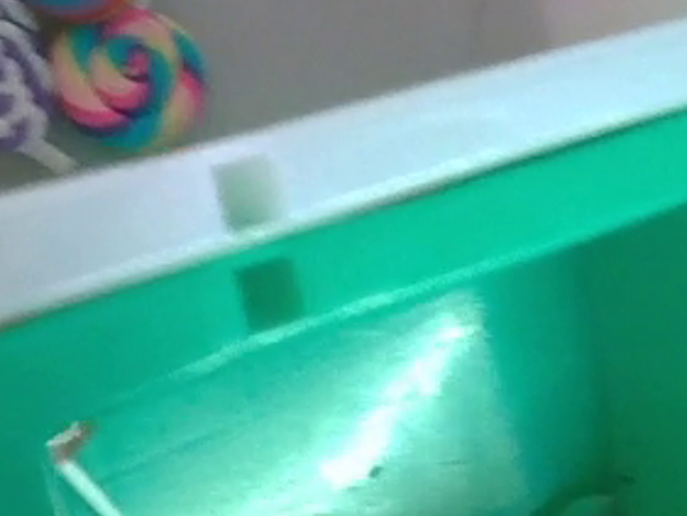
Operator: how far away is pixel column 543, row 228 from the camera in this shot
Report lengths in mm. Number only.
Robot: 115
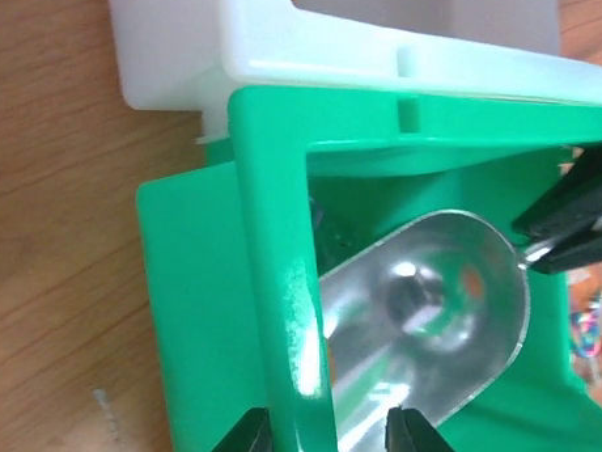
Operator: how far away is pixel column 67, row 1 from the camera in this shot
Report lengths in mm. Number only.
Robot: 143
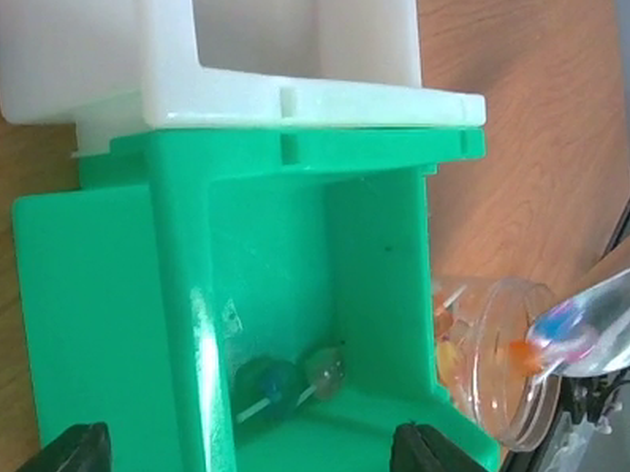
Operator: how far away is pixel column 318, row 376 from the camera in this shot
Report lengths in mm. Number only.
Robot: 261
